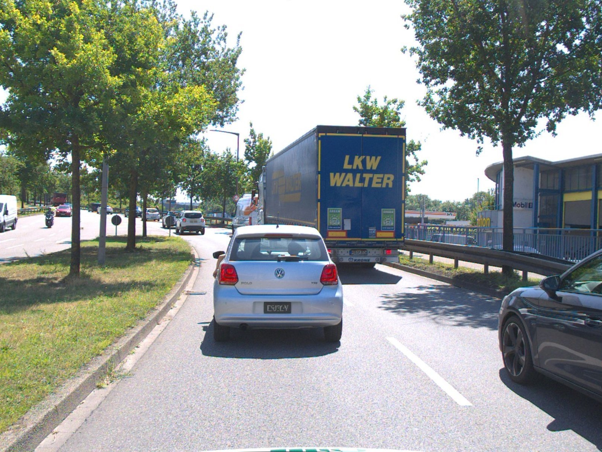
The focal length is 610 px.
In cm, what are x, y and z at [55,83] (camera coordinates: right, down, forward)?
(-505, -278, 1236)

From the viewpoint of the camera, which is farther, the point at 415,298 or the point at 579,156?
the point at 579,156

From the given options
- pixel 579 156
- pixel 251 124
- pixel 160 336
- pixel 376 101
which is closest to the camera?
pixel 160 336

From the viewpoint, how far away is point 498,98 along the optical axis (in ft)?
47.2

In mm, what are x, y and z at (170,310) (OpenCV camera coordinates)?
(-2234, 1375, 10344)

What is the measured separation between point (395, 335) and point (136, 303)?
4.10 m

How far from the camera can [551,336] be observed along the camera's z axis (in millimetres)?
5416

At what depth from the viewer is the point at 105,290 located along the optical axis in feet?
39.3

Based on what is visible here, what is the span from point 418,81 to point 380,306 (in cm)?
698

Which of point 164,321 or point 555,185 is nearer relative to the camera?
point 164,321

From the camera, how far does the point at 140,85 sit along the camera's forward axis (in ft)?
43.0

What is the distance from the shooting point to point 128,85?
12282 mm

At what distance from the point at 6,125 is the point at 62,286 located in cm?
342

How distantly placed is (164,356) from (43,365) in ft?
5.32

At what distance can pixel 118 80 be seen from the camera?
12.4m

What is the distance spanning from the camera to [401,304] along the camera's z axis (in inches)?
444

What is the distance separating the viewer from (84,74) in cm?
1149

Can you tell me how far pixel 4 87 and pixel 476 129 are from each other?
11728 millimetres

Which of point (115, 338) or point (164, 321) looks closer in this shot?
point (115, 338)

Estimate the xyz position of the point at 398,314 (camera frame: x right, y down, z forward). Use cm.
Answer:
(163, 141, 1024)

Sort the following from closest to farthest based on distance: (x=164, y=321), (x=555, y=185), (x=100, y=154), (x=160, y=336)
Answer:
(x=160, y=336) → (x=164, y=321) → (x=100, y=154) → (x=555, y=185)

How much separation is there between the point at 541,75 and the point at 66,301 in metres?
10.8

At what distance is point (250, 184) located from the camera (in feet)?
166
